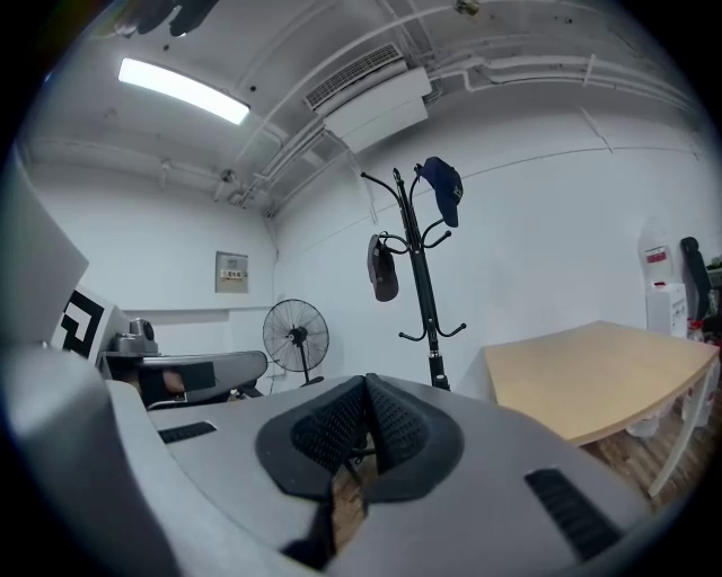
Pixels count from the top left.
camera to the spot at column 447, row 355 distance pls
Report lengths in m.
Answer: About 1.286 metres.
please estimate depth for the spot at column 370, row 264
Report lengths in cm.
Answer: About 75.9 centimetres.
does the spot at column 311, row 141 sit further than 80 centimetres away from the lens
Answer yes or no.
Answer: Yes.
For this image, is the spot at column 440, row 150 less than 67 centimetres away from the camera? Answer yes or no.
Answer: No.
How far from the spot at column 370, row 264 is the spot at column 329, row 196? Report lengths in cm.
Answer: About 176.4 centimetres.
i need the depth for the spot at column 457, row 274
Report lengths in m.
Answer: About 1.296 metres.
